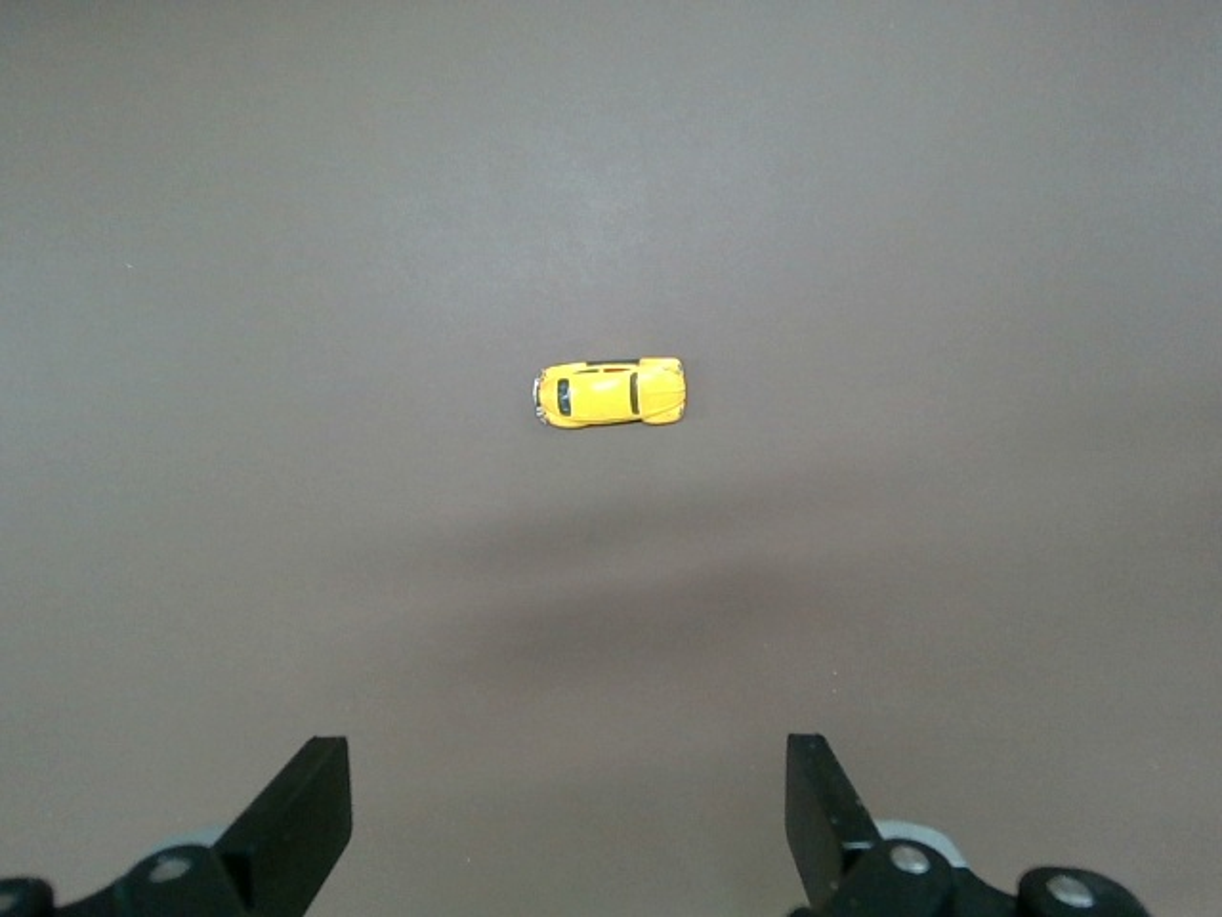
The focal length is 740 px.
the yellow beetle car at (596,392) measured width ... 4.5cm
